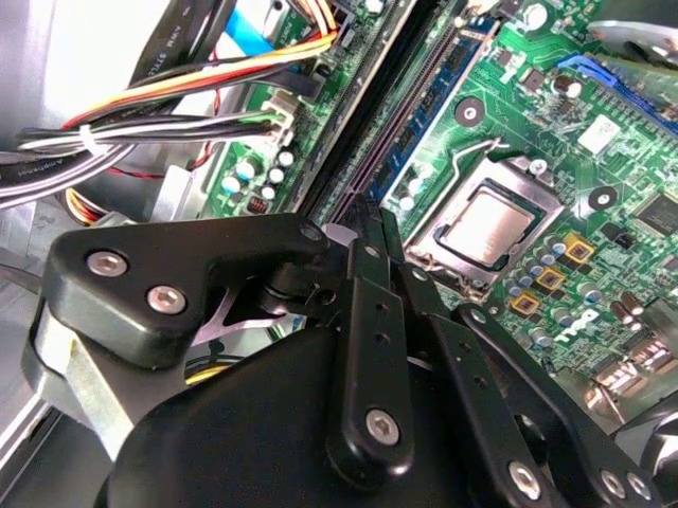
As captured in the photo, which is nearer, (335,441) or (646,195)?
(335,441)

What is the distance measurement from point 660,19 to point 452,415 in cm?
10.6

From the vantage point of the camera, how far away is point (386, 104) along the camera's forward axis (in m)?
0.17

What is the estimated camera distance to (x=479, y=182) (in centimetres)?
18.1

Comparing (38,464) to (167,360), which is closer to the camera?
(167,360)

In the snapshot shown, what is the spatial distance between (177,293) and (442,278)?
0.16 metres

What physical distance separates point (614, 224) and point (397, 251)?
0.395ft

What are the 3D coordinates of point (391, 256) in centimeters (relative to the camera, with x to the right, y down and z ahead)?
(1.8, 0.2, 13.8)

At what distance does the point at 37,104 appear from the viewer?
192 mm

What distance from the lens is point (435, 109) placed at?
168 mm

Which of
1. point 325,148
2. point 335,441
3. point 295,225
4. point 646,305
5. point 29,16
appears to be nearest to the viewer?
point 335,441

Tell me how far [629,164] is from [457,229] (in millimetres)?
77

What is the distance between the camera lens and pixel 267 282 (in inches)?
4.37

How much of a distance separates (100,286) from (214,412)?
0.094ft

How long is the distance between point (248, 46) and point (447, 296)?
0.15m

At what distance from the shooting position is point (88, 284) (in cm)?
6.9

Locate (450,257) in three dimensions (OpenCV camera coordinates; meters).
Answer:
(0.054, 0.003, 0.201)

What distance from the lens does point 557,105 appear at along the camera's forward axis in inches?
6.56

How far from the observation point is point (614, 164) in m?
0.18

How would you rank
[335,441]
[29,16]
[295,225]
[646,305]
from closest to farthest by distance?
1. [335,441]
2. [295,225]
3. [29,16]
4. [646,305]

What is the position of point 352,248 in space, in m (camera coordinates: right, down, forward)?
(0.004, -0.001, 0.126)

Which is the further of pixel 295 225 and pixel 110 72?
pixel 110 72

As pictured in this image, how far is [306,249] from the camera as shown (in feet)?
0.36
